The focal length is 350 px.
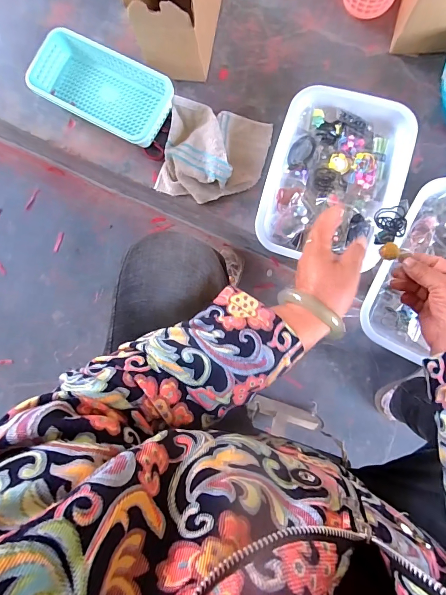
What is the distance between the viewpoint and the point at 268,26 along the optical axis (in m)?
0.67

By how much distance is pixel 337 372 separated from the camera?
2.634 feet

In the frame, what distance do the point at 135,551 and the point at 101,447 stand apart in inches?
2.69

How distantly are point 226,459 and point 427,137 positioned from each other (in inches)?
26.34

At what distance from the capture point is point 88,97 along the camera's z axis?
0.67 meters

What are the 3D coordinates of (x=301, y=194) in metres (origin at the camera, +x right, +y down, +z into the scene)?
(0.135, -0.177, 0.595)

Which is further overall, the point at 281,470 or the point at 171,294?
the point at 171,294

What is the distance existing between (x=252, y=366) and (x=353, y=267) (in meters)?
0.14

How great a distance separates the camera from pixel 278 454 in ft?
0.90

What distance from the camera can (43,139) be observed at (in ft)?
2.25

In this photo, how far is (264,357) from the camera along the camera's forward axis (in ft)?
1.03

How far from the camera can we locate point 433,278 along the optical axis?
1.235ft

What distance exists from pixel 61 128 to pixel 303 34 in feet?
1.65

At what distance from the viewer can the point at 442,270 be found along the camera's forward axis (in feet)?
1.28

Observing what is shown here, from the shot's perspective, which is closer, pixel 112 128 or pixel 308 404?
pixel 112 128

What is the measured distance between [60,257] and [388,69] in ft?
2.65

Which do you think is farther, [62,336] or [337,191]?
[62,336]

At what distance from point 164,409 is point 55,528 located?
14.0cm

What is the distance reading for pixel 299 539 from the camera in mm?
160

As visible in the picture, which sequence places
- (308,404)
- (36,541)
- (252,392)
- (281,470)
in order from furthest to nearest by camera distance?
(308,404) > (252,392) > (281,470) > (36,541)

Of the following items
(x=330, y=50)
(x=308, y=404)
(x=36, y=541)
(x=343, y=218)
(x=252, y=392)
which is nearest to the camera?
(x=36, y=541)

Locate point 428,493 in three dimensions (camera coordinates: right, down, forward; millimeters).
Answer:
(235, 224, 395)

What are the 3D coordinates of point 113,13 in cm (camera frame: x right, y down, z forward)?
(-21.6, -56.2, 68.6)
